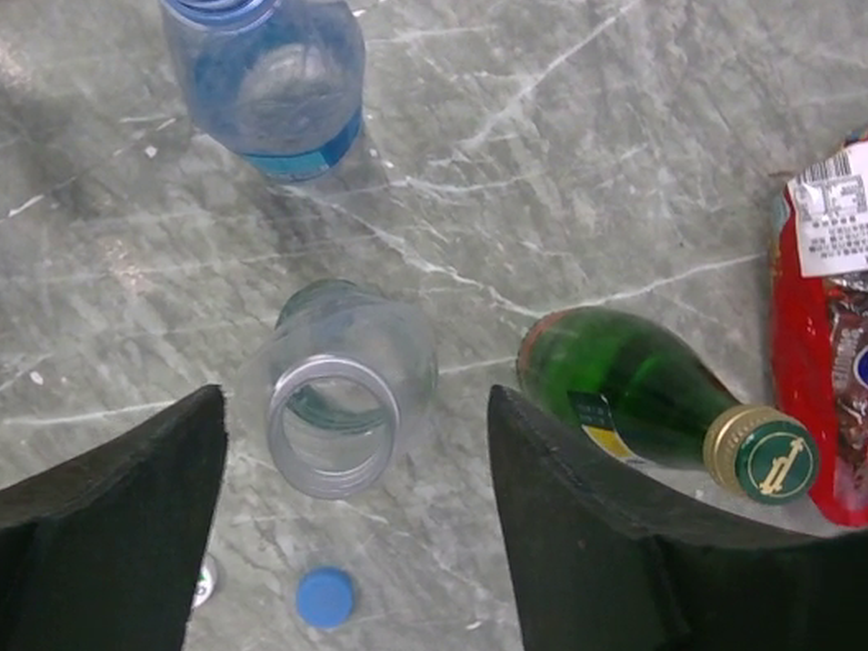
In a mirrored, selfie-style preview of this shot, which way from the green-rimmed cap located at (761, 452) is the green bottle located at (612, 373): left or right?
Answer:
right
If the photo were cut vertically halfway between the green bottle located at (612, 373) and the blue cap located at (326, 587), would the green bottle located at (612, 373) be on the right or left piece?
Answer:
right
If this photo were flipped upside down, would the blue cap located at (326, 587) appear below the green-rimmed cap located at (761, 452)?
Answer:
no
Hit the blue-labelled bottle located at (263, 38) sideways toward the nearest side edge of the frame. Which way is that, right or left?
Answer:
left
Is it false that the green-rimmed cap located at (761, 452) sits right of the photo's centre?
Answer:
no
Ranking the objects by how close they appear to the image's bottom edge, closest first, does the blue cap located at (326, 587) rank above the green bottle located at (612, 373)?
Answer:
yes
